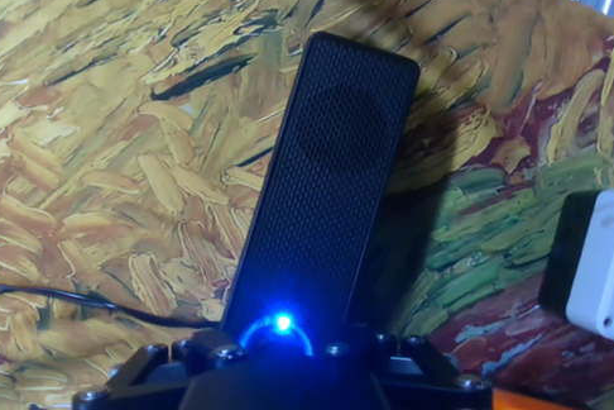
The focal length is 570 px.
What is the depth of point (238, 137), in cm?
33.1
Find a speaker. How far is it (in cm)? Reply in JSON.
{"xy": [358, 80], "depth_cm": 27.8}
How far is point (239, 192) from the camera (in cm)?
32.9
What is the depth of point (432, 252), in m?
0.33
